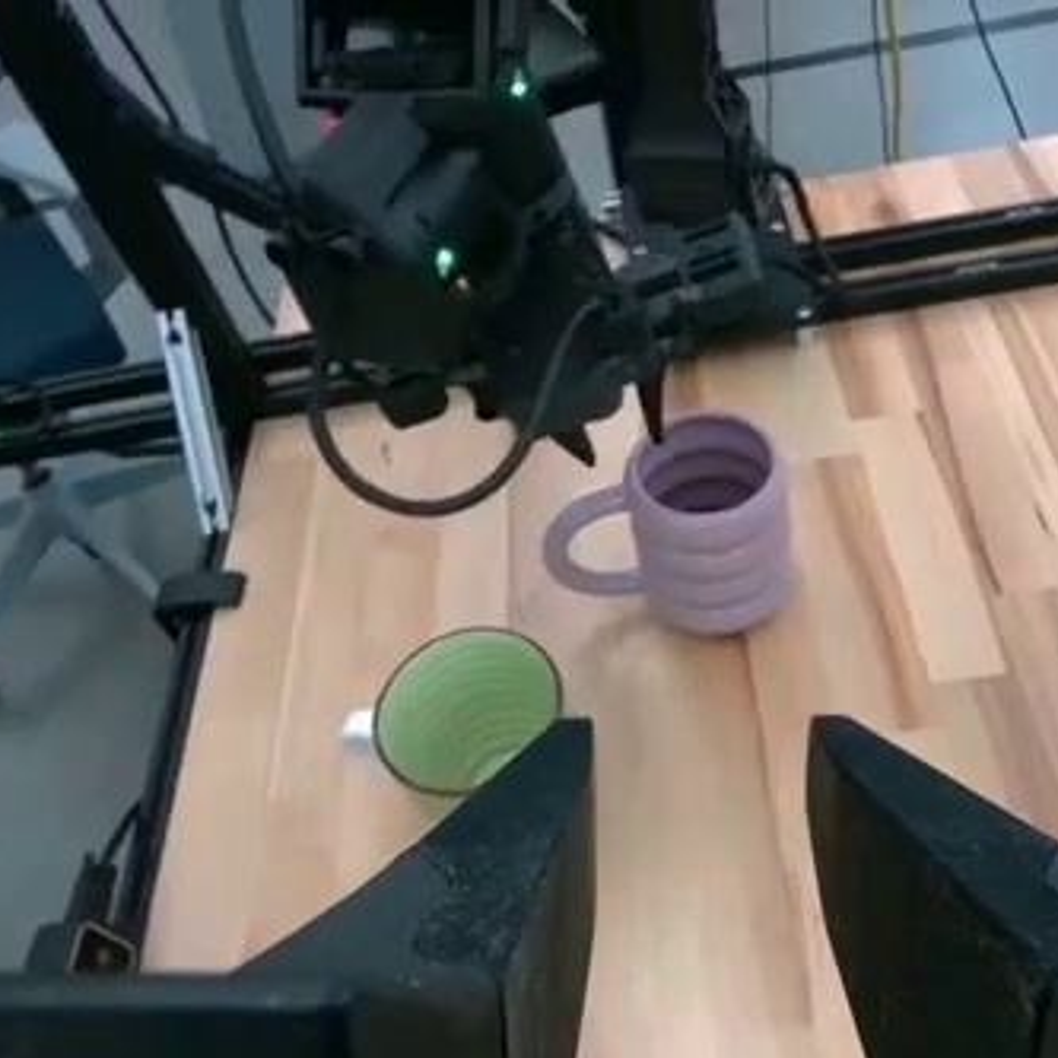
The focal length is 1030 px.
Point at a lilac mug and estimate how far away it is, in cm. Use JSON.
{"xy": [700, 522], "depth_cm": 51.8}
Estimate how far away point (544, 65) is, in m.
0.93
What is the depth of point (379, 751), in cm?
45.6
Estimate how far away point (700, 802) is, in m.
0.53
